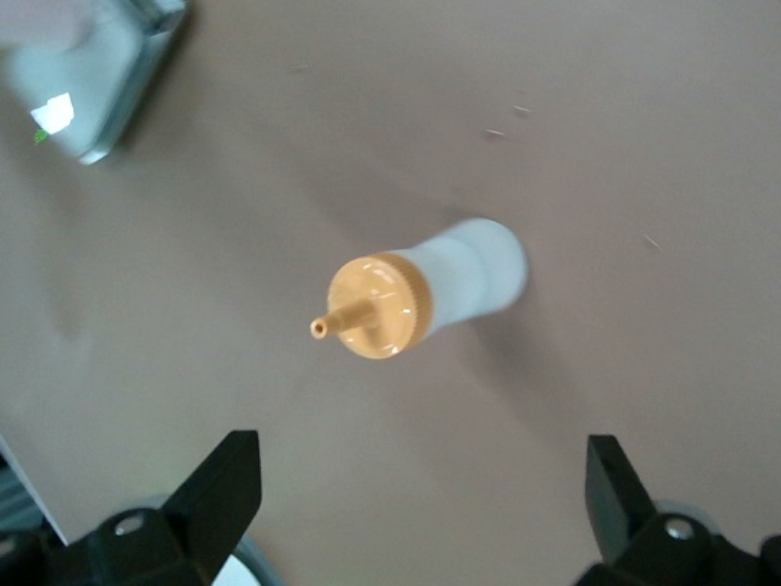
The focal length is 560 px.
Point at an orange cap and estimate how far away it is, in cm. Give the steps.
Pixel: (379, 298)
Endpoints: (330, 286), (430, 324)
Span in the image = √((430 − 330)² + (324 − 286)²) = 107 px
True span ≈ 5.5 cm
Distance from the camera = focal length × true span / span in the image = 560 × 5.5 / 107 = 28.8 cm
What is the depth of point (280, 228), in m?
0.501
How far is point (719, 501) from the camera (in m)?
0.371
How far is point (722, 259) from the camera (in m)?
0.356
